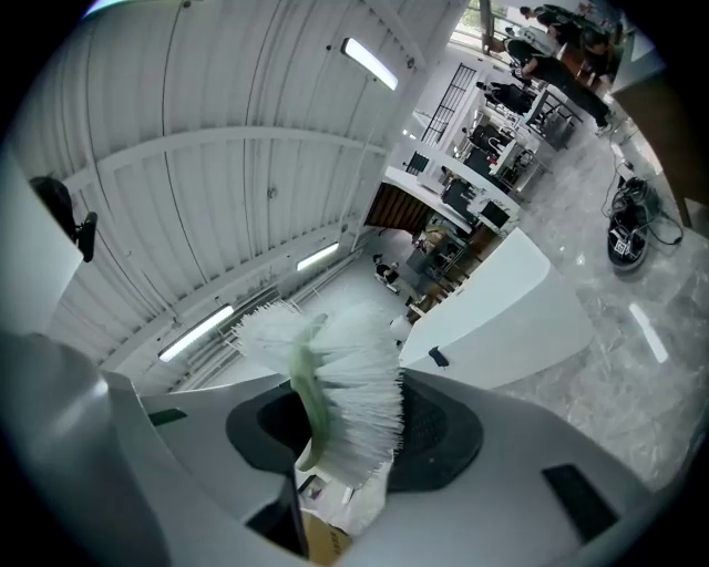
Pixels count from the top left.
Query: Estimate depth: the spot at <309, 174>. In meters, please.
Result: Approximately 2.073 m
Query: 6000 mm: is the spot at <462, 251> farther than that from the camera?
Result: No
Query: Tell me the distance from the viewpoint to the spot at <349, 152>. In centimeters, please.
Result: Approximately 233.1 cm
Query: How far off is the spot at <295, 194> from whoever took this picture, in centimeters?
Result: Approximately 212.0 cm
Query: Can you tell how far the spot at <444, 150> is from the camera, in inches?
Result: Approximately 223.7 in
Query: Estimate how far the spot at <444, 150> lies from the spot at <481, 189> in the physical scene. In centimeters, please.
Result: Approximately 606.7 cm
